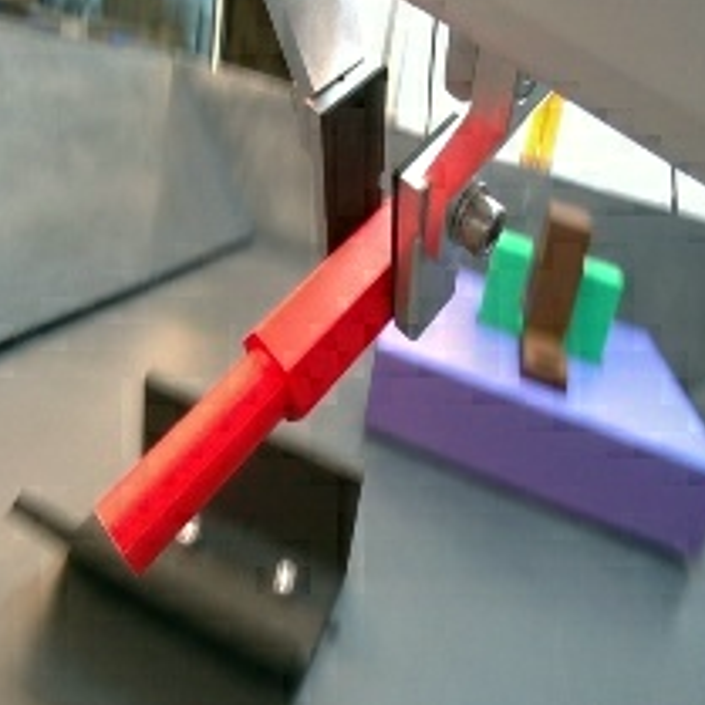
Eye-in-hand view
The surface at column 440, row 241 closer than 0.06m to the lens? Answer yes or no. No
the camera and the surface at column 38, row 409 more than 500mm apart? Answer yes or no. No
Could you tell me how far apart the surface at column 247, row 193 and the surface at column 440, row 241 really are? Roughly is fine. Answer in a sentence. The distance separating the surface at column 247, row 193 and the surface at column 440, row 241 is roughly 61cm.
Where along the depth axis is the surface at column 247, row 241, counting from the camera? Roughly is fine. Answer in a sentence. The surface at column 247, row 241 sits 68cm from the camera.
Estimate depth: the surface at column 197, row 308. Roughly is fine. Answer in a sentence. The surface at column 197, row 308 lies at roughly 49cm from the camera.
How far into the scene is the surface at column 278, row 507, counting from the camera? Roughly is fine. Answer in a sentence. The estimated depth of the surface at column 278, row 507 from the camera is 26cm.
